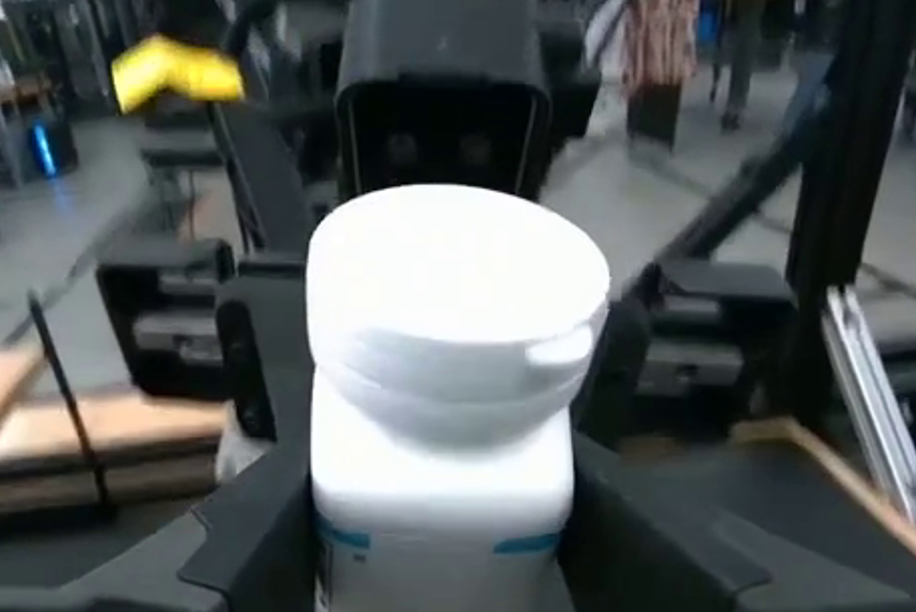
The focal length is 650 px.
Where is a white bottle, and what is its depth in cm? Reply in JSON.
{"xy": [455, 277], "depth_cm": 8.0}
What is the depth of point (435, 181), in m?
0.163
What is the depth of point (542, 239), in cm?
8.8
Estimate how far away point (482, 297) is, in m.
0.077
